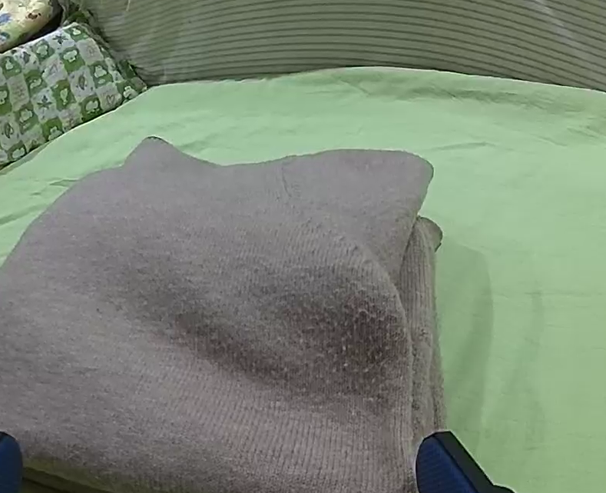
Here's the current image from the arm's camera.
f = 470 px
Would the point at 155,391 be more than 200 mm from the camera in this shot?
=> Nope.
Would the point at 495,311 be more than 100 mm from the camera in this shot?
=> Yep.
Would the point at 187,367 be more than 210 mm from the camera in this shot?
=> Nope.
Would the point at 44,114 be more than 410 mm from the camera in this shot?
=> Yep.
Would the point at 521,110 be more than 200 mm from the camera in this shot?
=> Yep.
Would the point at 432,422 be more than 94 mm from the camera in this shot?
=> Yep.
